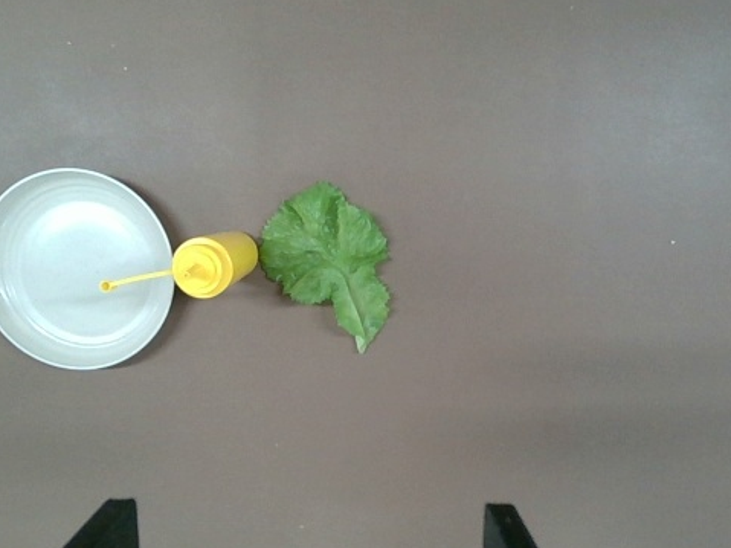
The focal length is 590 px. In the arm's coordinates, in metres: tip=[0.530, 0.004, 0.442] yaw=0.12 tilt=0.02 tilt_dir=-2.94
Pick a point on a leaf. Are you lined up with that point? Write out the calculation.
Leaf: at (325, 246)
Spot straight below the gripper: (348, 311)
Gap right in the image ≈ -0.021 m
Gap up in the image ≈ 0.064 m
Image right, in the arm's axes = (cos(yaw), sin(yaw)) = (cos(0.12), sin(0.12)) = (0.993, 0.120)
Image up, in the arm's axes = (-sin(yaw), cos(yaw)) = (-0.120, 0.993)
Move = gap right × image right + gap up × image up = -0.021 × (0.993, 0.120) + 0.064 × (-0.120, 0.993) = (-0.029, 0.061) m
Target = tip + move = (0.530, 0.004) + (-0.029, 0.061) = (0.501, 0.065) m
Distance to move = √((-0.029)² + 0.061²) = 0.068 m
Lined up (within 0.02 m)? 0.068 ≥ 0.02, so no
